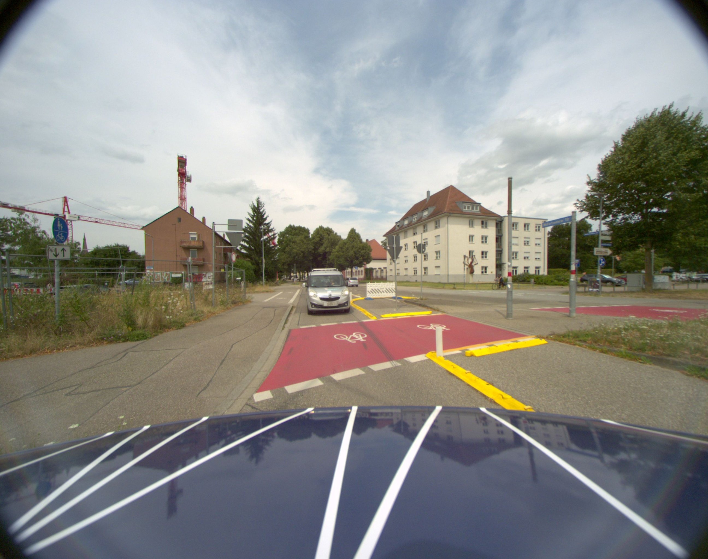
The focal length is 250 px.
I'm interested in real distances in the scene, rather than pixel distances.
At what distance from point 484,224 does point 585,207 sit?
26755 millimetres

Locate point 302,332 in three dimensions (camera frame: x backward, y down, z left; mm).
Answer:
(-7532, 1515, 1609)

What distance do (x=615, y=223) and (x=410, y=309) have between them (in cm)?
1767

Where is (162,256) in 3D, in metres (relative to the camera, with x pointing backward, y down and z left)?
(-39.39, -4.08, 30.54)

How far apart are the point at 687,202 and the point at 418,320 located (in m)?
19.6

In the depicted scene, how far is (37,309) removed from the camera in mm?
5556

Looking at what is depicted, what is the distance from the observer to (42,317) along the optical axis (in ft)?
18.6

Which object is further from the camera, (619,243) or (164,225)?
(164,225)

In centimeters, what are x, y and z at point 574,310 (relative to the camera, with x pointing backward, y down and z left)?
(-1023, 118, -900)

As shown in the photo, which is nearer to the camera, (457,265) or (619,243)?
(619,243)

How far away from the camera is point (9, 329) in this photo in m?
5.04

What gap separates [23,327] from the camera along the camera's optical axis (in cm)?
520

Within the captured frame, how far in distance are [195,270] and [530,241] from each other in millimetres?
60079

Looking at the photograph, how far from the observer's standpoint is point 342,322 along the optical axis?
8778 millimetres

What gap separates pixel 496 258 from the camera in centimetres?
4459

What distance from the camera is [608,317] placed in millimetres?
8730

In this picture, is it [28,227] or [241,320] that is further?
[28,227]

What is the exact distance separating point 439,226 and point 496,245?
11.0 m

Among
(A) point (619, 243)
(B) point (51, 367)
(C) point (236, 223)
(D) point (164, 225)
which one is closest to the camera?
(B) point (51, 367)

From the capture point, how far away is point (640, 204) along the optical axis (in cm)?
1611

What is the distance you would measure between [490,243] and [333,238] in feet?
148

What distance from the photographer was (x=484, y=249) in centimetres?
4395

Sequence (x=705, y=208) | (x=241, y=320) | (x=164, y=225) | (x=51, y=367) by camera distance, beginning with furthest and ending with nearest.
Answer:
(x=164, y=225) > (x=705, y=208) > (x=241, y=320) > (x=51, y=367)
